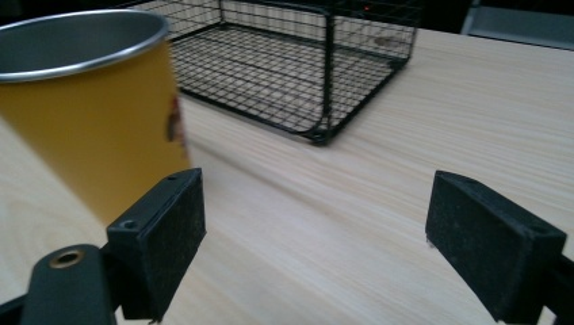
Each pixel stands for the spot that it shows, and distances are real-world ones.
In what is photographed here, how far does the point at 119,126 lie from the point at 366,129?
0.20 meters

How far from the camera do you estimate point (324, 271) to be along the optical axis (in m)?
0.16

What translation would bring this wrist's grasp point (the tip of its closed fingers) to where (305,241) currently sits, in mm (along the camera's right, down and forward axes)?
(2, 40, 62)

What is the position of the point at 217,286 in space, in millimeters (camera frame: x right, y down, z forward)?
(-37, 66, 155)

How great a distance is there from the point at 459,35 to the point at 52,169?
51.0cm

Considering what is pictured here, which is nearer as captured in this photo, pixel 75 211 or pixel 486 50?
pixel 75 211

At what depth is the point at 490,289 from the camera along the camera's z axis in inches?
2.71

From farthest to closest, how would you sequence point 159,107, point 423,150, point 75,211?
1. point 423,150
2. point 75,211
3. point 159,107

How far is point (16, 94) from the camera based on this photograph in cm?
10.1

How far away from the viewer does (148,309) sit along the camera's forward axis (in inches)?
2.59

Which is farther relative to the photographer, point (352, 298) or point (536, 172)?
point (536, 172)

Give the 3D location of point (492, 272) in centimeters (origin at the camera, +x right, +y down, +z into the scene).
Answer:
(4.8, 2.6, 6.8)

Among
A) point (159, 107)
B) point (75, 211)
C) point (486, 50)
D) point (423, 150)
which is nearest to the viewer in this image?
point (159, 107)

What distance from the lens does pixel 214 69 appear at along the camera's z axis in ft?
1.19

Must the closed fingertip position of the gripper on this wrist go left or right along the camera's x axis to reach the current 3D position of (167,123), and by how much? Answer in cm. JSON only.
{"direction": "left", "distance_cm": 6.7}

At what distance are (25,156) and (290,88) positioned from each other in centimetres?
24.6

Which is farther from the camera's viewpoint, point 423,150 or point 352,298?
point 423,150

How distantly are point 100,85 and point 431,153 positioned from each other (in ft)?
0.73

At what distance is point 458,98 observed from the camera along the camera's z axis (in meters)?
0.30

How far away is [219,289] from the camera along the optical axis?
15.4 cm

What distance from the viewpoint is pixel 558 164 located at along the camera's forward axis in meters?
0.22

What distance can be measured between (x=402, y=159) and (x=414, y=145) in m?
0.02

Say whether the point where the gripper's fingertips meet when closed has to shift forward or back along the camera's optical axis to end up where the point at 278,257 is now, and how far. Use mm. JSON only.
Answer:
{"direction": "forward", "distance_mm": 54}

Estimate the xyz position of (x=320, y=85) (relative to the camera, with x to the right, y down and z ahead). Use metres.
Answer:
(0.036, -0.082, 0.318)

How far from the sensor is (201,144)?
0.820 feet

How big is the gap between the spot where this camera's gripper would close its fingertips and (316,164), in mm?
115

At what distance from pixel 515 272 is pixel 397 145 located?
188 mm
